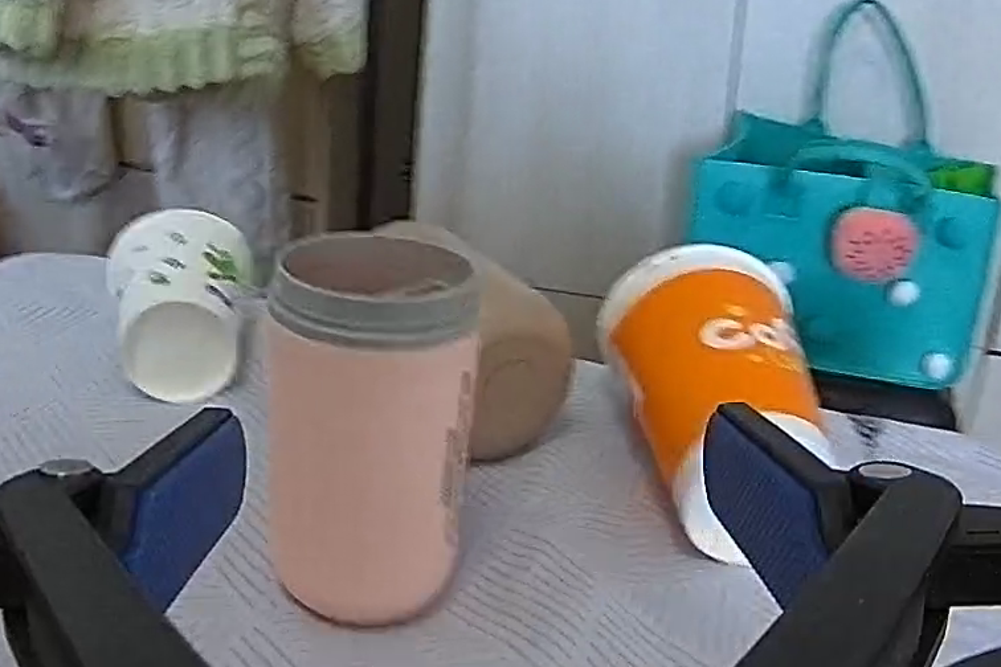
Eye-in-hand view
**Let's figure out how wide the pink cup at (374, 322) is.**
0.057 m

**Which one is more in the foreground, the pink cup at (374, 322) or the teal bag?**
The pink cup

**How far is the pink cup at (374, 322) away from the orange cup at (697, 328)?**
0.175 m

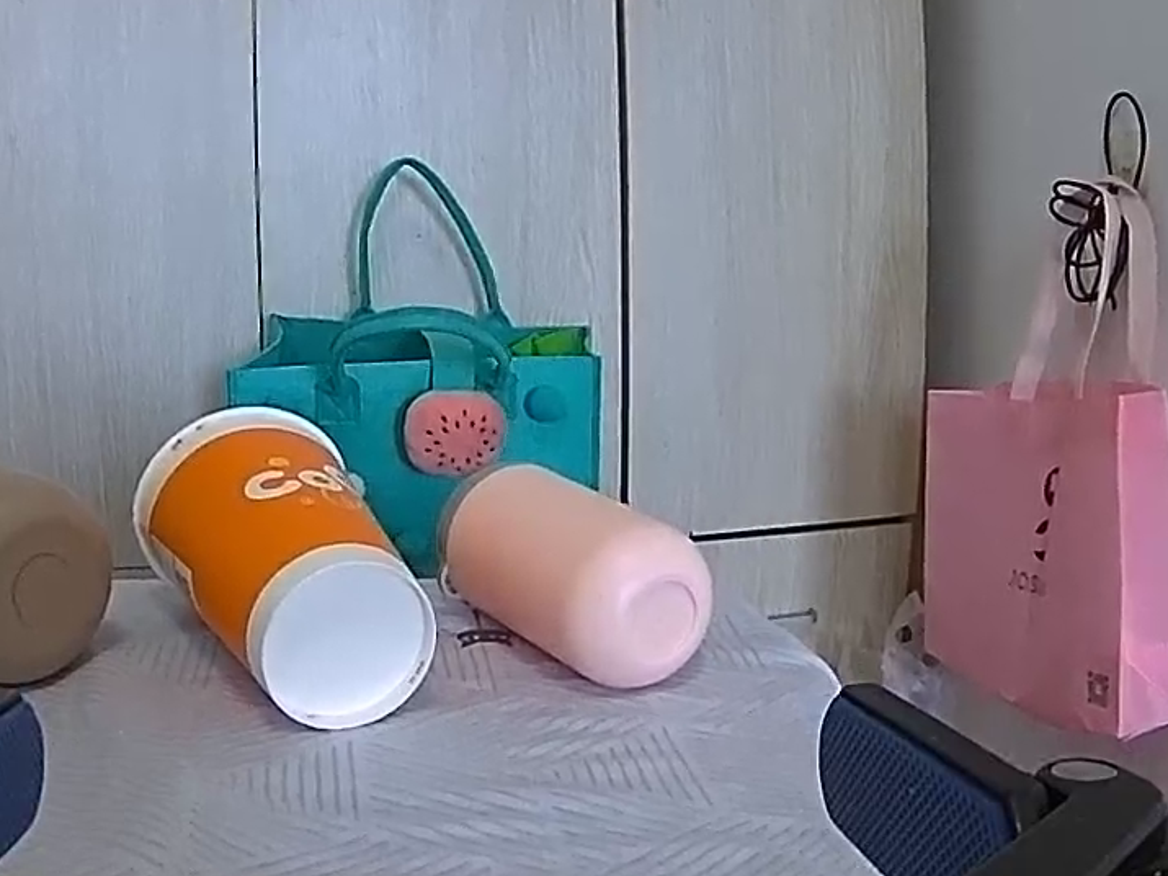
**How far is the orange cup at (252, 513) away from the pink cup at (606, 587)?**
0.120 m

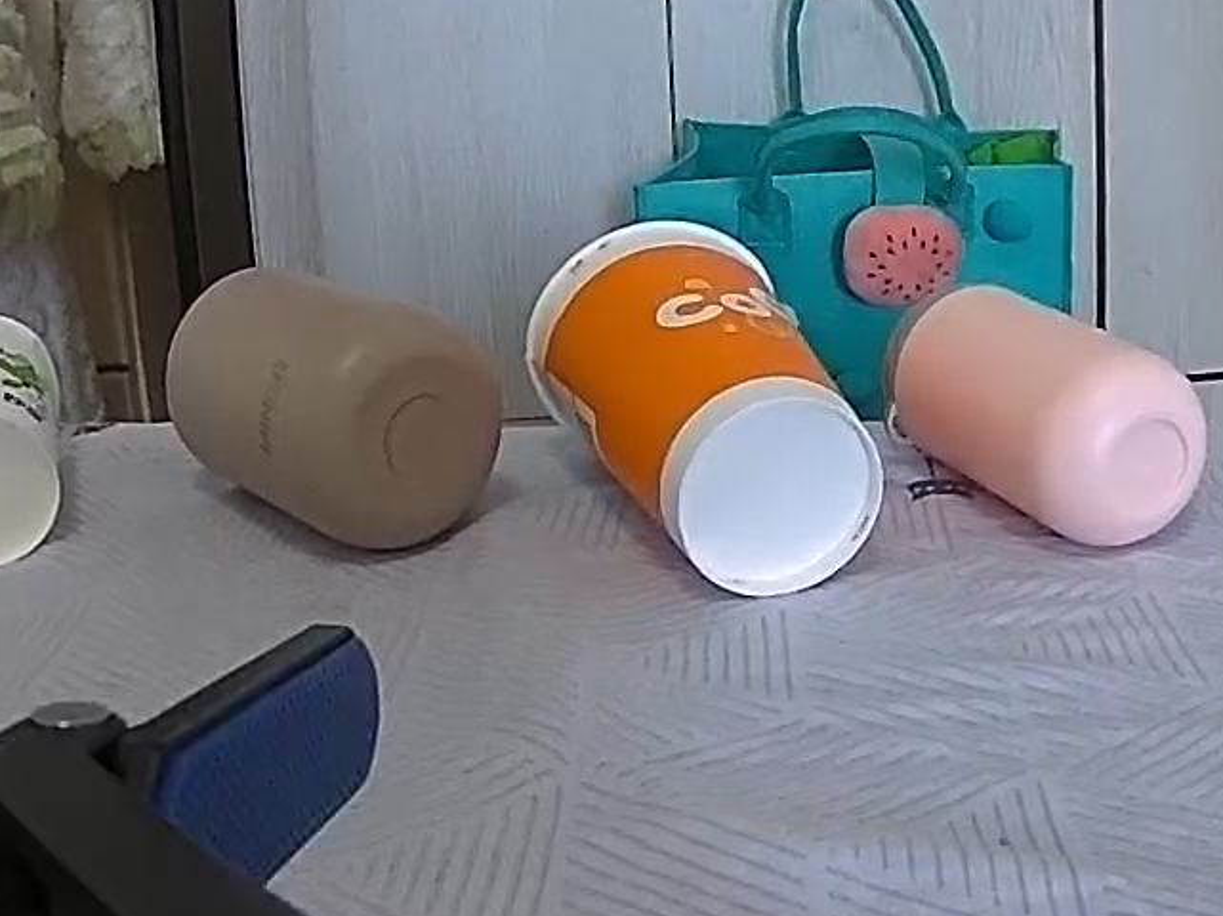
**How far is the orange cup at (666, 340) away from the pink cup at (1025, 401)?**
0.105 m

